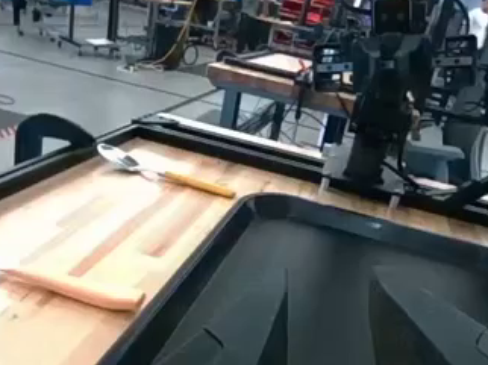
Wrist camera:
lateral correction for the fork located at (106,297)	left
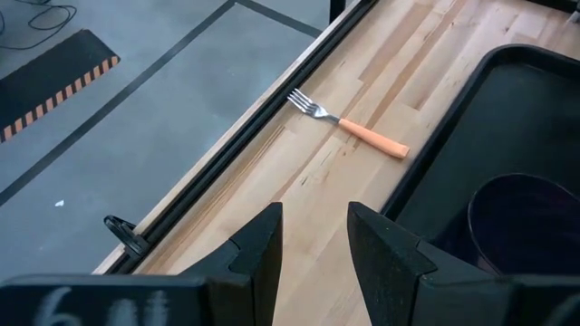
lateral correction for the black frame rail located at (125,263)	left
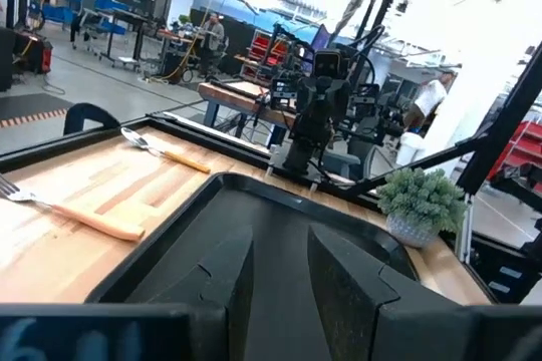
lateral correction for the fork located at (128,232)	left
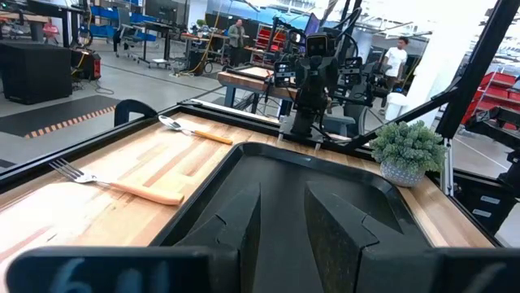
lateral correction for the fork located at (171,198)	left
